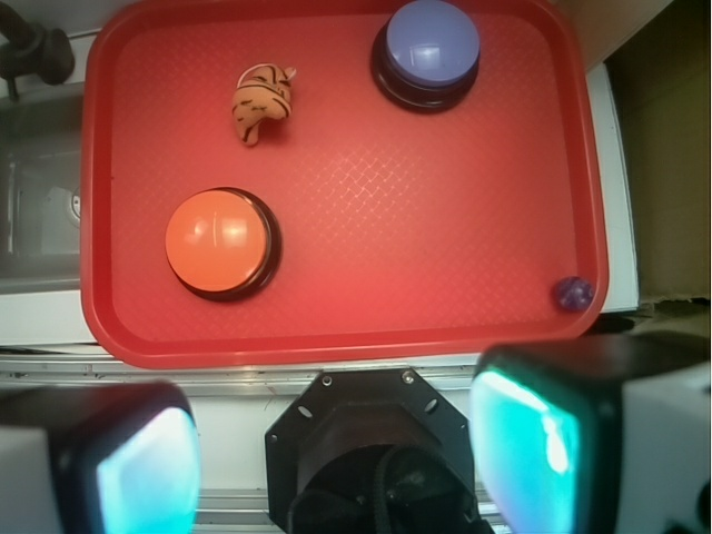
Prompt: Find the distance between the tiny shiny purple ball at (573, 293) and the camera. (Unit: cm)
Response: The camera is separated from the tiny shiny purple ball at (573, 293) by 27.9 cm.

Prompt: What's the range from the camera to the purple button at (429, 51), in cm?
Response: The distance between the lens and the purple button at (429, 51) is 27.7 cm.

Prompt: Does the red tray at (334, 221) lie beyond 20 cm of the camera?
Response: yes

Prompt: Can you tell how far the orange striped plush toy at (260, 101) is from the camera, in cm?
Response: The distance from the camera to the orange striped plush toy at (260, 101) is 27.2 cm.

